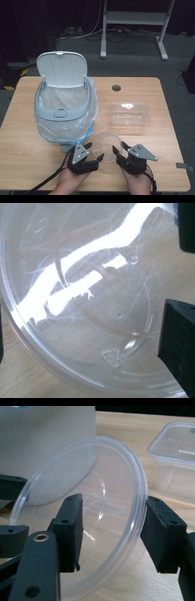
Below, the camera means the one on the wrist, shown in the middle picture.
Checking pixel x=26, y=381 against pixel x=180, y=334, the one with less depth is pixel x=180, y=334.
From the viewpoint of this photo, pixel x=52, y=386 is 149 millimetres away.
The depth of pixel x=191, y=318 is 87 millimetres.
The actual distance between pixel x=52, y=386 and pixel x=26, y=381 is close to 15 millimetres.
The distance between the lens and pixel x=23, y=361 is 157 millimetres.
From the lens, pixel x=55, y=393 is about 146 millimetres away.
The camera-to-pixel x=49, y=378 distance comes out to 152 millimetres.
